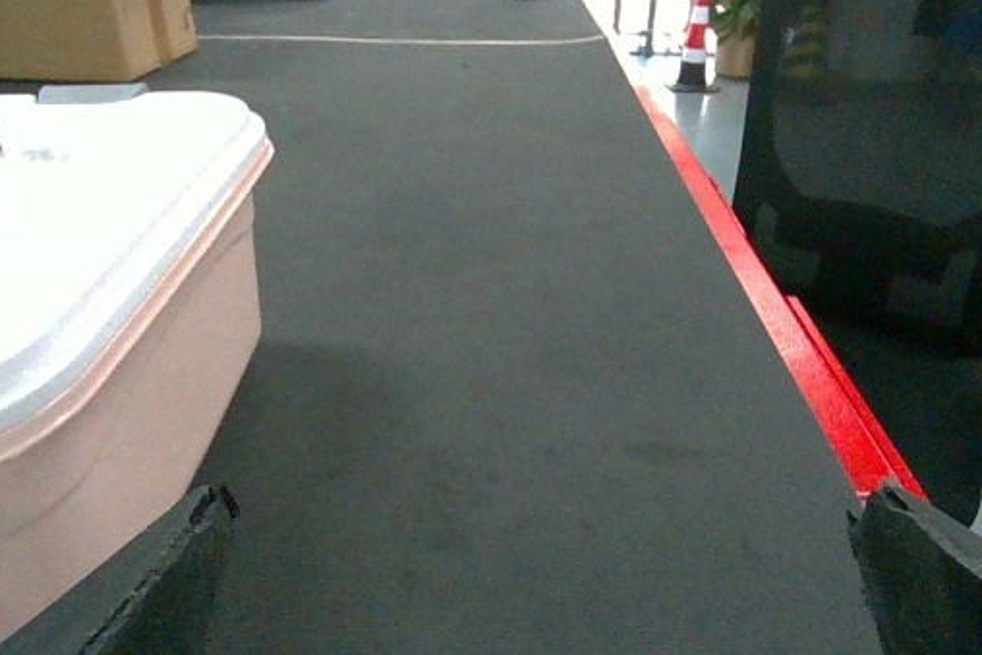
Does the TCP fall short of the box seen at column 49, row 433 after 6 centimetres along its heading? yes
Tell me the sideways distance I'd have to cover to line up with the box seen at column 49, row 433. Tell me briefly. About 13.8 centimetres left, I think.
